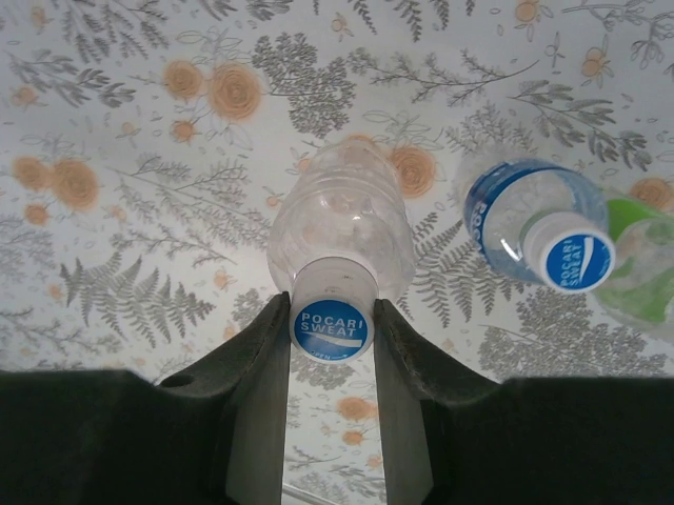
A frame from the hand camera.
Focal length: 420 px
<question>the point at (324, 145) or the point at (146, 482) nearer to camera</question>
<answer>The point at (146, 482).</answer>
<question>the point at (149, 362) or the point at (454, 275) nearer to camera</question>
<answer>The point at (454, 275).</answer>
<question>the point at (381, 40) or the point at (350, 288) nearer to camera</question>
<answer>The point at (350, 288).</answer>
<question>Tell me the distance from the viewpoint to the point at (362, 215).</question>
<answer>168 mm.</answer>
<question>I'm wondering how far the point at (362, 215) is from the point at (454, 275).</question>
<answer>200 mm.</answer>
